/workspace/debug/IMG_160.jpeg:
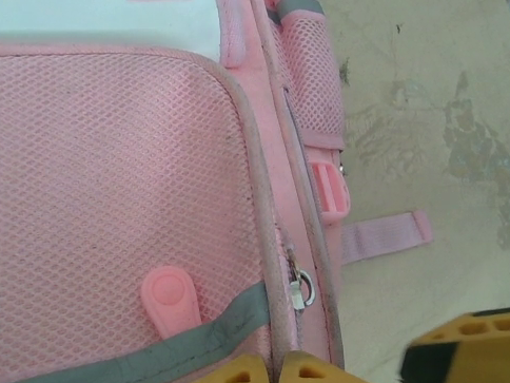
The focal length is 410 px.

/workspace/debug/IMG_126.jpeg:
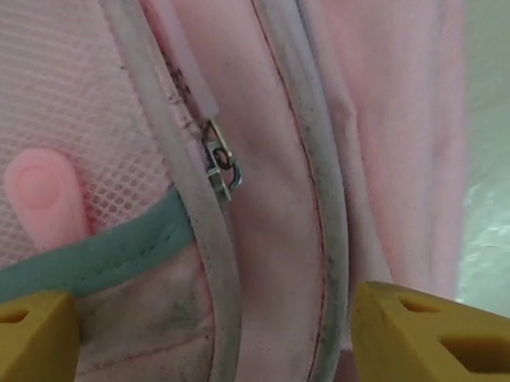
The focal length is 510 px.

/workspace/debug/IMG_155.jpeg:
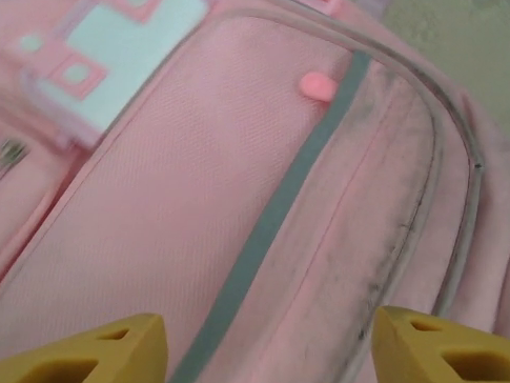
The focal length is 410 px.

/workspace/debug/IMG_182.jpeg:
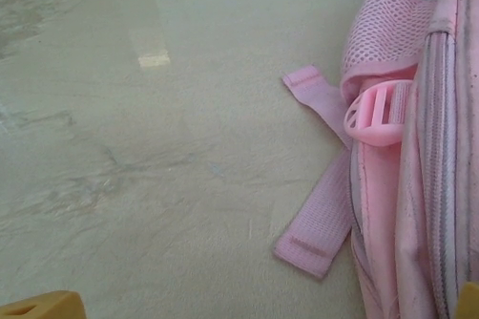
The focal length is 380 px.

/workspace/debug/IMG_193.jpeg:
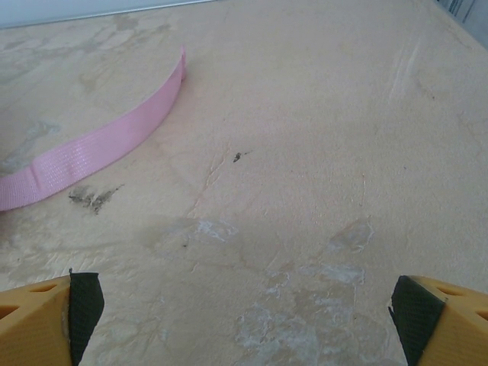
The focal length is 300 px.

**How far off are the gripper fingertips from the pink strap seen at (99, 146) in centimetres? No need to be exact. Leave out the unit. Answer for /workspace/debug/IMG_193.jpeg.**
16

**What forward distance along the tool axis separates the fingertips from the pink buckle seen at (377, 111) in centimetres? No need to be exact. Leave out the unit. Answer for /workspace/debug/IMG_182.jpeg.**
10

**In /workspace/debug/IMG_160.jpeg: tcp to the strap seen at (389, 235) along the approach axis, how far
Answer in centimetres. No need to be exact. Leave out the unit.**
20

